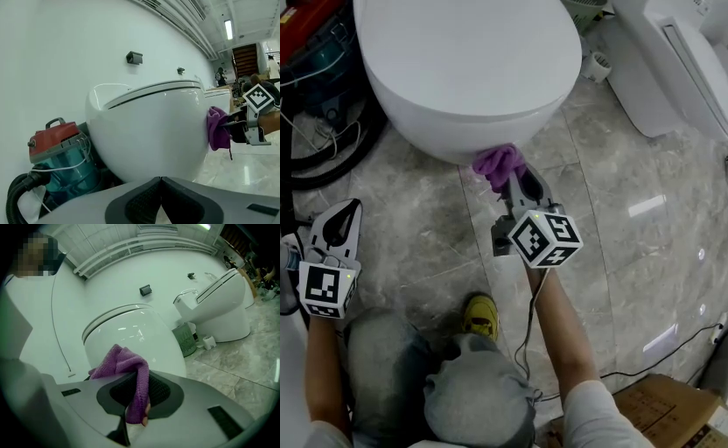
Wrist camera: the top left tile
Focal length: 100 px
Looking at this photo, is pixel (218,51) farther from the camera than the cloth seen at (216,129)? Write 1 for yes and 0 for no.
1
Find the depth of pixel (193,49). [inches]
approx. 113.6 in
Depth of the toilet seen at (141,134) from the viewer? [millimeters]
approx. 263 mm
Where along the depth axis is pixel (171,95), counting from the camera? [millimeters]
approx. 236 mm
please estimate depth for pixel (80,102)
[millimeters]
approx. 814 mm
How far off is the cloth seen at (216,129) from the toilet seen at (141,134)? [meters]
approx. 0.239 m
